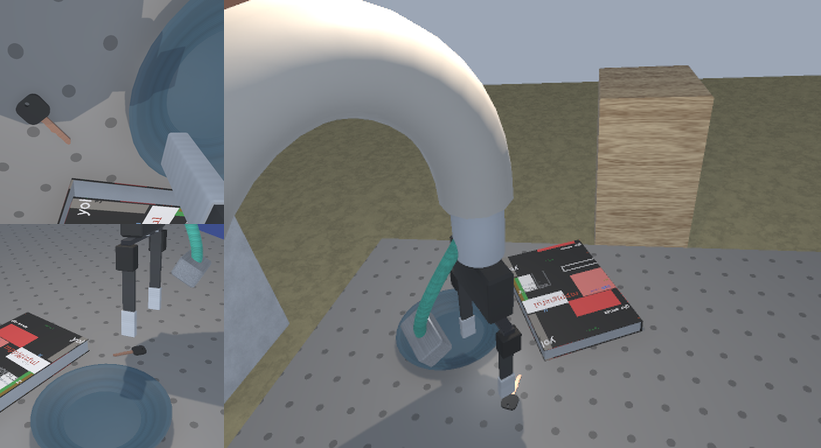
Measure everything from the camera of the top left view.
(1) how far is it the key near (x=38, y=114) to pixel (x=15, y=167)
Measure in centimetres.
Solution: approx 6.2cm
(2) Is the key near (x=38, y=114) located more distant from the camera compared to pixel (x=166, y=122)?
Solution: No
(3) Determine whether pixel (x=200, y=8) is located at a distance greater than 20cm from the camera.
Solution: No
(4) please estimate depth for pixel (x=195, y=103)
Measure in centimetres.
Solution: Its depth is about 18.8cm.
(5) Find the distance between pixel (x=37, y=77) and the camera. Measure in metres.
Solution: 0.149m.
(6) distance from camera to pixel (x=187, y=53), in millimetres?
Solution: That's 163mm.
